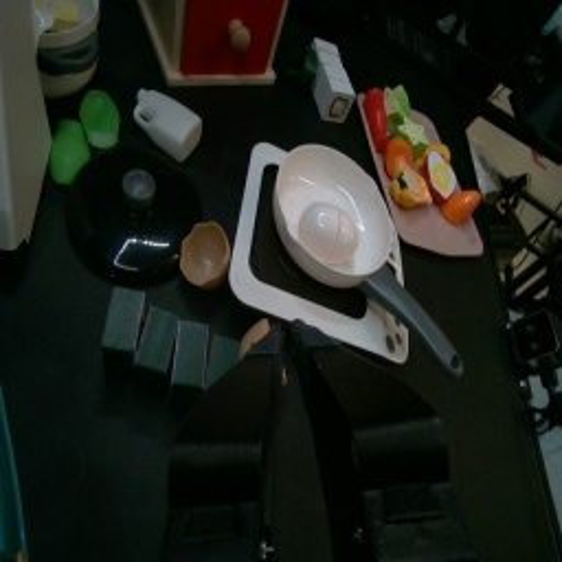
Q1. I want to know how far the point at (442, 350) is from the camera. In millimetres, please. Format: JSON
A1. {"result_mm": 270}

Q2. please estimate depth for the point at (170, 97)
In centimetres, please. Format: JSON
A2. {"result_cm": 38.2}

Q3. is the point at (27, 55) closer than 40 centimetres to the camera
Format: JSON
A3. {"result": true}

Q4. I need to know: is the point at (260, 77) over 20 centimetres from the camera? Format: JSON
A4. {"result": true}

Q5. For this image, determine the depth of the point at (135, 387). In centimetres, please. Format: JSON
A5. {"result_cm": 24.4}

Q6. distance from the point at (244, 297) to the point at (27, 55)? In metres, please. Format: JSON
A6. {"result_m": 0.204}

